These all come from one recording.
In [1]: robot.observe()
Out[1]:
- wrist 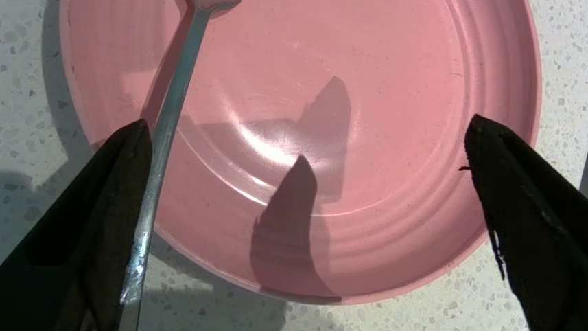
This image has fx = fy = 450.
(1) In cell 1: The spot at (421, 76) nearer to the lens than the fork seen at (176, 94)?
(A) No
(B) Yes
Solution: (A) No
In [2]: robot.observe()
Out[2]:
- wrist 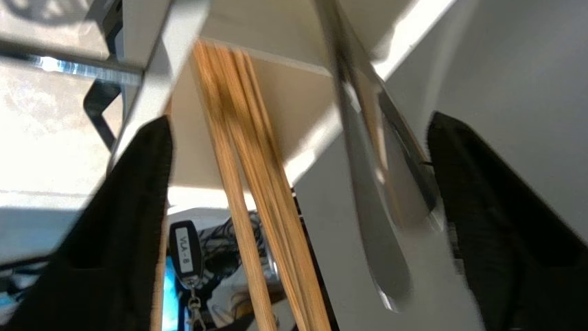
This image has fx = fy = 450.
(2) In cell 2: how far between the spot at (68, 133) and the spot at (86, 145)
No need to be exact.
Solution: 2 inches
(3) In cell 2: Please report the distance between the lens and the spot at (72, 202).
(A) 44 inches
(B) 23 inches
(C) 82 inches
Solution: (A) 44 inches
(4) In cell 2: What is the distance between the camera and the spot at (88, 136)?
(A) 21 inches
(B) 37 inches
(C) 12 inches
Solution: (B) 37 inches
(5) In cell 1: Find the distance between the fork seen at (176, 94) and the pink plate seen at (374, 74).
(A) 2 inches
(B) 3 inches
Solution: (B) 3 inches
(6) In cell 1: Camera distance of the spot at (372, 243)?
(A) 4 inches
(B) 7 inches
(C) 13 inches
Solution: (B) 7 inches
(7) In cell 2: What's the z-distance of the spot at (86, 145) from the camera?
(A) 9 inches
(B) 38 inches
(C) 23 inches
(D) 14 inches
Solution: (B) 38 inches
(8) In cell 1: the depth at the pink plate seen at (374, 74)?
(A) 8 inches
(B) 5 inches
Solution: (A) 8 inches
